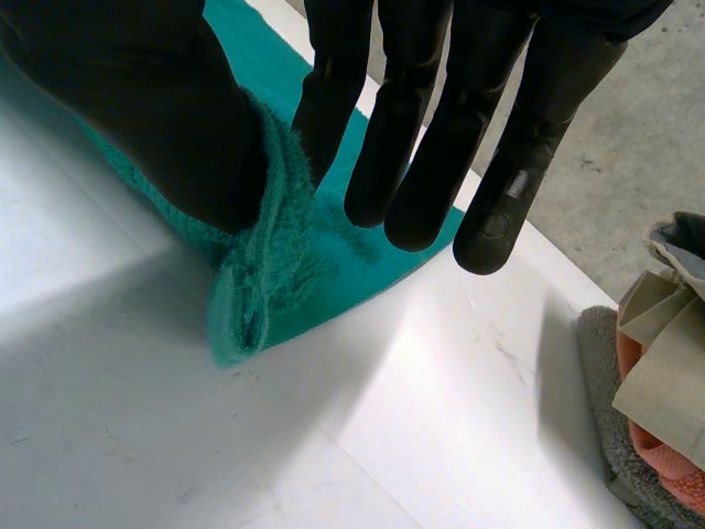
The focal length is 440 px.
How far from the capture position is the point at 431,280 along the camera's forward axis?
29.7cm

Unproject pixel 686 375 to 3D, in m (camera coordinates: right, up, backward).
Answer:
(0.147, -0.050, -0.187)

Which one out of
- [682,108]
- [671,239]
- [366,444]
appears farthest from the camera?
[682,108]

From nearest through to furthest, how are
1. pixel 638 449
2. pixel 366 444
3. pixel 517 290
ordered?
pixel 366 444 < pixel 638 449 < pixel 517 290

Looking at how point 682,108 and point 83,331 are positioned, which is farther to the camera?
point 682,108

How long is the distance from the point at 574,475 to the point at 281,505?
18.7cm

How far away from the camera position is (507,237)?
0.115 meters

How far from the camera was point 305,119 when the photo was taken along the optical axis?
14.1 centimetres

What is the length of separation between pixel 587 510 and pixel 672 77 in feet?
1.698

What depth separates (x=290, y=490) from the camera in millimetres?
138

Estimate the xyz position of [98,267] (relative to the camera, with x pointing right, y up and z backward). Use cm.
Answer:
(-8.7, -0.2, -15.1)

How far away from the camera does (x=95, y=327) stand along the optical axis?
135 mm

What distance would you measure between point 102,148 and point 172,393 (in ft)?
0.379

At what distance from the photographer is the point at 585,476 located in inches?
9.68

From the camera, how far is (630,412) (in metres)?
0.196

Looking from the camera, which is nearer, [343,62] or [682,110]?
[343,62]

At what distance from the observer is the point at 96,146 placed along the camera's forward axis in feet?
0.625

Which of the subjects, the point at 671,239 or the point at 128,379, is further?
the point at 671,239

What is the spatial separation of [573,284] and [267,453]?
492 millimetres

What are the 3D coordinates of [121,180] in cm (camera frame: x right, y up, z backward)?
(-9.8, 3.5, -18.6)

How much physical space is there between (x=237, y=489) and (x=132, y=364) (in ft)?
0.164

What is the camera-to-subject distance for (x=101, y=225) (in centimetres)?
16.3

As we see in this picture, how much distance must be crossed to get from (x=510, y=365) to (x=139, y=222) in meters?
0.234
